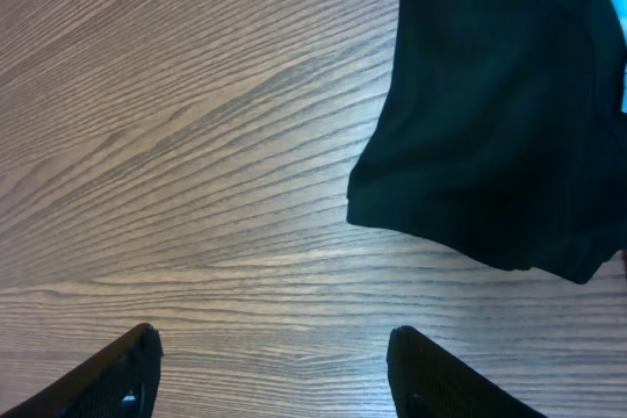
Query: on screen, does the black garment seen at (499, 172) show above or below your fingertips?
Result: above
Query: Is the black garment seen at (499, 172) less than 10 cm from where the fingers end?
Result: no
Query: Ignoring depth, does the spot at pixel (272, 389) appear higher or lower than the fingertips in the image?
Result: lower
